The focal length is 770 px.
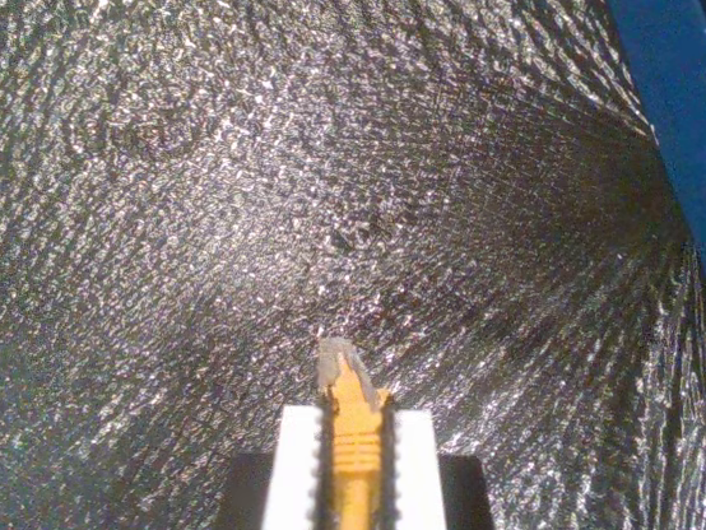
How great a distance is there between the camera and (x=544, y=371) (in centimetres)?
37.9

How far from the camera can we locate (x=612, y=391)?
0.380 metres

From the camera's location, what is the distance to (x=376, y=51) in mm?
401

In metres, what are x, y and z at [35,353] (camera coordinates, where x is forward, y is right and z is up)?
(0.362, -0.146, -0.041)

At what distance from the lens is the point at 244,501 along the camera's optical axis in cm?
20.0

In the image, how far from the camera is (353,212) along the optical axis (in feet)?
1.270

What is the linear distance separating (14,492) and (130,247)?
121 mm

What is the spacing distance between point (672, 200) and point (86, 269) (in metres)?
0.296

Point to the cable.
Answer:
(351, 441)

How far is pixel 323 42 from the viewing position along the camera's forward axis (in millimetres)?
399

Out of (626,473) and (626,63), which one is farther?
(626,63)

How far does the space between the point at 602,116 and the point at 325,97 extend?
14.6cm

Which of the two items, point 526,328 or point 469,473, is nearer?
point 469,473

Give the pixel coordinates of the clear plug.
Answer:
(335, 362)

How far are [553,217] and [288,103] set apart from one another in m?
0.147

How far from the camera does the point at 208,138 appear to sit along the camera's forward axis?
0.386 metres

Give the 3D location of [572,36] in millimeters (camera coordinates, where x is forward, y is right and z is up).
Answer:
(412, 117, 121)

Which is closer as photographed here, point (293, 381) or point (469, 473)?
point (469, 473)

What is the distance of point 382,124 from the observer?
0.396 meters
